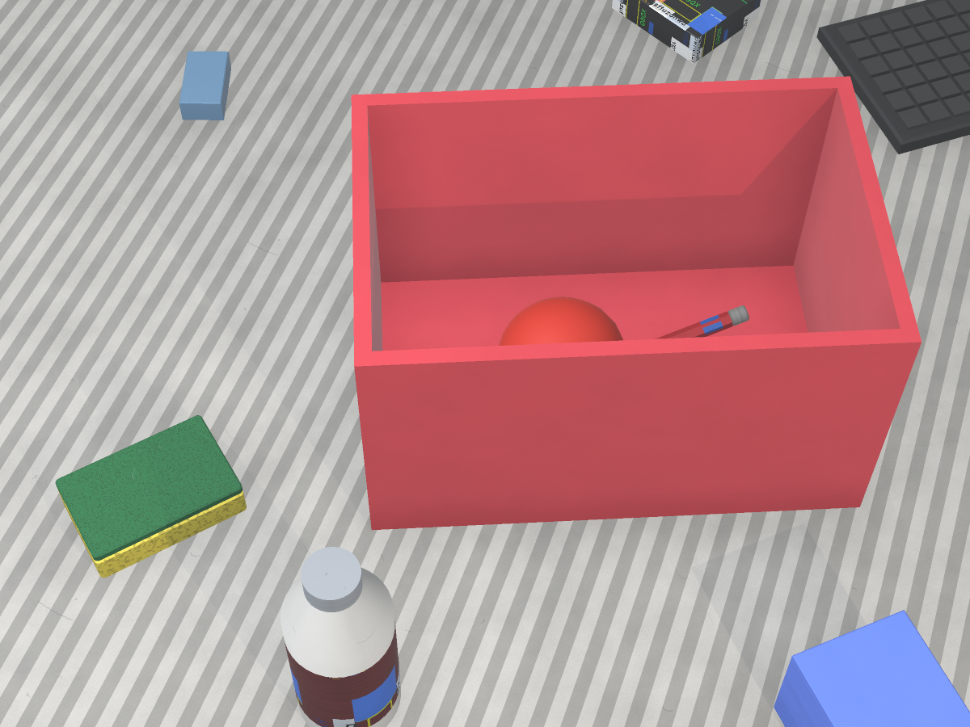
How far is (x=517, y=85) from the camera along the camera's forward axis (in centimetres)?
120.4

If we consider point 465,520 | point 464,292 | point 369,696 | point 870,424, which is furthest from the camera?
point 464,292

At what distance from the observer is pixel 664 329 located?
3.496 ft

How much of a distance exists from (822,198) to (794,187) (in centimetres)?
2.7

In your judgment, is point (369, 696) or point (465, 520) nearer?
point (369, 696)

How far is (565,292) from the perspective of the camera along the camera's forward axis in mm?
1084

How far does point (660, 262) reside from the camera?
1087 millimetres

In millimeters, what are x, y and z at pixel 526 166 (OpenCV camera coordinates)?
(26, -123, 1004)

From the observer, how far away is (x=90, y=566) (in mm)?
963

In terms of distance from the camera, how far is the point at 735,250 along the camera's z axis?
3.550ft

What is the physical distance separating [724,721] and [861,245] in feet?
0.927

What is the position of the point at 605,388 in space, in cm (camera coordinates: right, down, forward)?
(6.5, 1.4, 87.1)

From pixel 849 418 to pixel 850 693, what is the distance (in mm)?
156

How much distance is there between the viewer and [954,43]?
1.209m

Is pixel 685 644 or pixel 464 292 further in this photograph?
pixel 464 292

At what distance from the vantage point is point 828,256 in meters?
1.001
